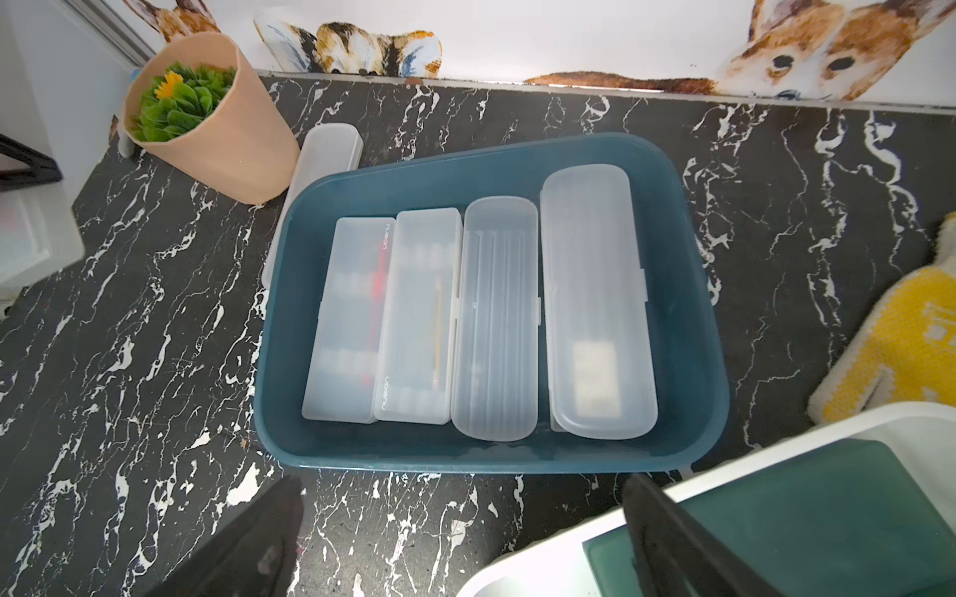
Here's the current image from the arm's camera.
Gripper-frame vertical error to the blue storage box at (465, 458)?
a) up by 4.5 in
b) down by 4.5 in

b

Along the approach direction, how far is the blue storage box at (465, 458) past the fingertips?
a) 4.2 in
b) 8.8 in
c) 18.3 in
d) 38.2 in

a

